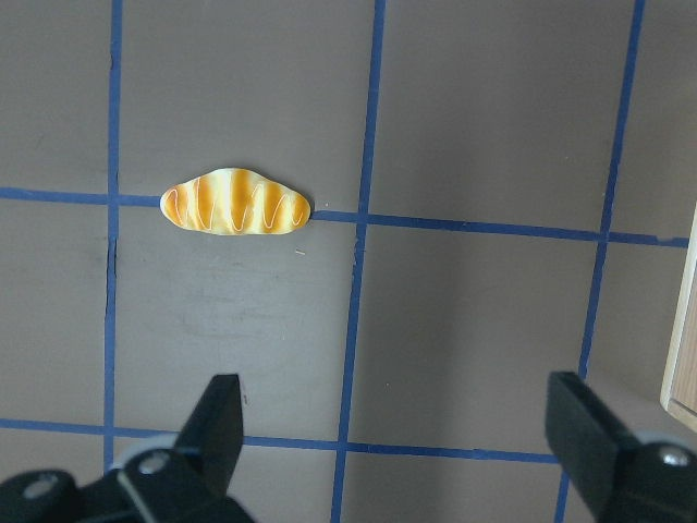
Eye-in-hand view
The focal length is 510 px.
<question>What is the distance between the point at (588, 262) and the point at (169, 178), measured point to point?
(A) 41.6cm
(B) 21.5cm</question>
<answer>A</answer>
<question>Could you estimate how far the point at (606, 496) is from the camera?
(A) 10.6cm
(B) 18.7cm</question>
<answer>A</answer>
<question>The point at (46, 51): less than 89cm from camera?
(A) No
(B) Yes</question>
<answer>B</answer>
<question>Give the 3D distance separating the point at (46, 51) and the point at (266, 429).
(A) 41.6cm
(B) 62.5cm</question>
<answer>A</answer>
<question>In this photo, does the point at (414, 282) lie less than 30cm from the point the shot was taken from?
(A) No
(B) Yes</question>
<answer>A</answer>
